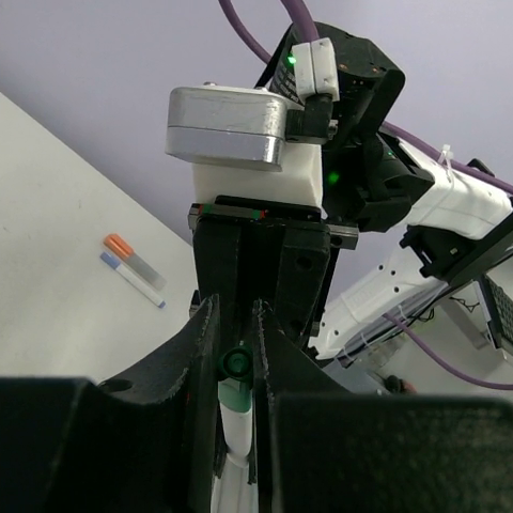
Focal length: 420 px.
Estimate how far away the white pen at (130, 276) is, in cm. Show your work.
Real size ≈ 12.1 cm
Edges: (103, 253), (164, 305)
Size in pixels = √((164 - 103)² + (305 - 253)²) = 80 px
Distance = focal length · real size / size in pixels = 420 · 12.1 / 80 = 63.5 cm
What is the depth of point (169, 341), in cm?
10.3
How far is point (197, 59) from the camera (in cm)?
70.6
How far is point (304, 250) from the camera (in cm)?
17.9
